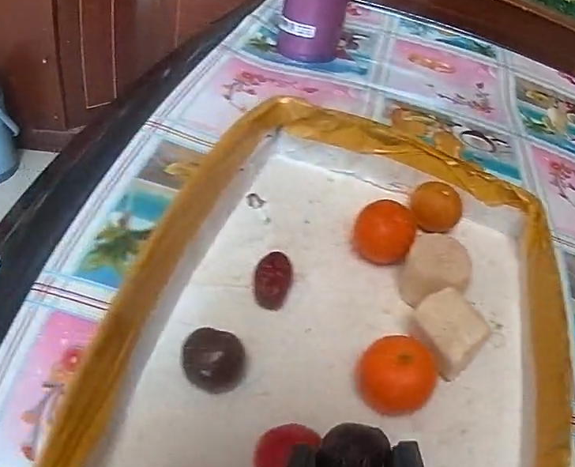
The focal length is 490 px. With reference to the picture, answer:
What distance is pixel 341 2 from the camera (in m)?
0.428

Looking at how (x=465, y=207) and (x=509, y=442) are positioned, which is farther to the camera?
(x=465, y=207)

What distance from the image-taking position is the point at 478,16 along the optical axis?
1.139 meters

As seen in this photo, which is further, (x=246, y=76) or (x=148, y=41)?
(x=148, y=41)

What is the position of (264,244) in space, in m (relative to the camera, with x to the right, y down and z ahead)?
(-0.013, 0.006, 0.265)

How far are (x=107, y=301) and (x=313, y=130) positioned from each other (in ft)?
0.519

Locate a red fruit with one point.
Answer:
(280, 452)

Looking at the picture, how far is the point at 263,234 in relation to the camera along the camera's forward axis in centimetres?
27.0

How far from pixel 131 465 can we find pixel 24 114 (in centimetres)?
155.5

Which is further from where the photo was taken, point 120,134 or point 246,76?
point 246,76

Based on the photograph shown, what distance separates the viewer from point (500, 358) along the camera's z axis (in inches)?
9.11

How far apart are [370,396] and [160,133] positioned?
0.750ft

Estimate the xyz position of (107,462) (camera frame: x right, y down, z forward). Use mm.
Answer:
(-75, 87, 169)

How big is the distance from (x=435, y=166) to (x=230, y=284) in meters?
0.149

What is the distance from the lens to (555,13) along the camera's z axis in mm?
1088

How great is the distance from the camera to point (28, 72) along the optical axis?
130.5 cm

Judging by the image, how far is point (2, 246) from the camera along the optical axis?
245 mm

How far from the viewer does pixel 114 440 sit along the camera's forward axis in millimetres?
176
